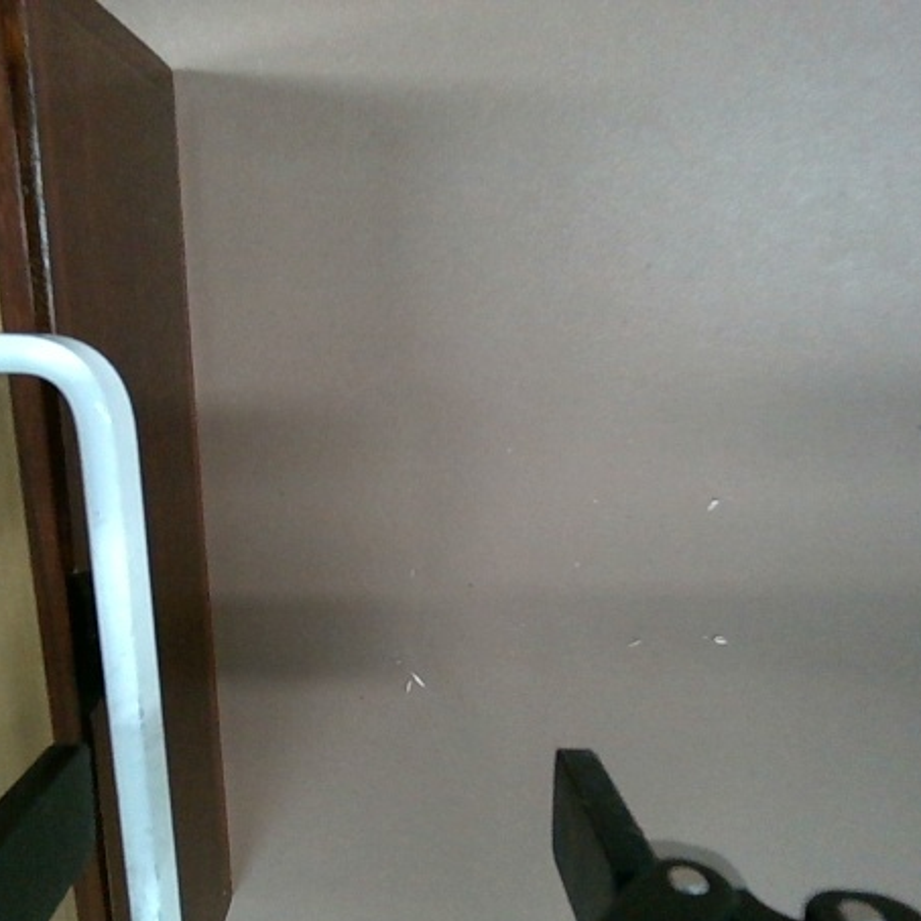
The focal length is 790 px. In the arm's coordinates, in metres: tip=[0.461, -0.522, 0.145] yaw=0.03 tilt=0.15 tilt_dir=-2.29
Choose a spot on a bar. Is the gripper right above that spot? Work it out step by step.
Bar: pixel (125, 673)
Spot straight below the gripper: (385, 576)
Error right in the image: about -0.039 m
Error up in the image: about 0.027 m, ignoring height (the point only appears below the landing spot because of the viewpoint)
Image right, in the arm's axes = (cos(yaw), sin(yaw)) = (cos(0.03), sin(0.03)) = (1.000, 0.030)
Image up, in the arm's axes = (-sin(yaw), cos(yaw)) = (-0.030, 1.000)
Move = error right * image right + error up * image up = -0.039 * (1.000, 0.030) + 0.027 * (-0.030, 1.000) = (-0.040, 0.026) m
Goal = tip + move = (0.461, -0.522) + (-0.040, 0.026) = (0.421, -0.496) m
Distance to move = sqrt((-0.040)^2 + 0.026^2) = 0.048 m
Lined up (within 0.02 m)? 0.048 >= 0.02, so no
